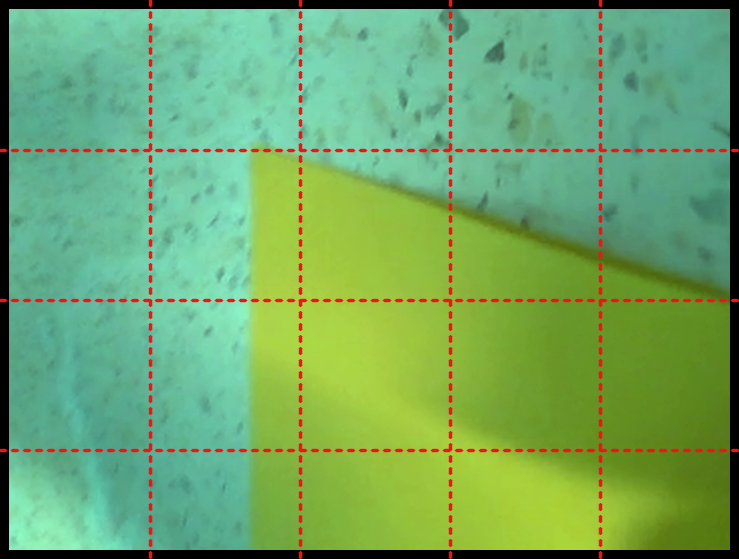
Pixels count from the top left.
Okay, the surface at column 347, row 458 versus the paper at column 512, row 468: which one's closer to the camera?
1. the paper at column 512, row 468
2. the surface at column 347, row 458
1

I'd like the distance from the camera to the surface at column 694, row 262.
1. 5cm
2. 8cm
2

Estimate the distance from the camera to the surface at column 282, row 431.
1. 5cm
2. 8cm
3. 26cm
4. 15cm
4

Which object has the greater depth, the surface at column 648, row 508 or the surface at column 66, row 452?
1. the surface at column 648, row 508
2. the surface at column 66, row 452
2

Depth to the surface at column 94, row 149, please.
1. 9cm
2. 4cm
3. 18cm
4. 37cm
3

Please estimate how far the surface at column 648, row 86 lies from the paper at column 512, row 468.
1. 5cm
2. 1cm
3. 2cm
1

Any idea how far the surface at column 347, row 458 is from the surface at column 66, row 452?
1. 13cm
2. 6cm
1

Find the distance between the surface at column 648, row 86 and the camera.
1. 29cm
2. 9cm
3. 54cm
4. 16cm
2

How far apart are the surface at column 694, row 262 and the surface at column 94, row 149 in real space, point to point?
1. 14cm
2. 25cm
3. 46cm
1

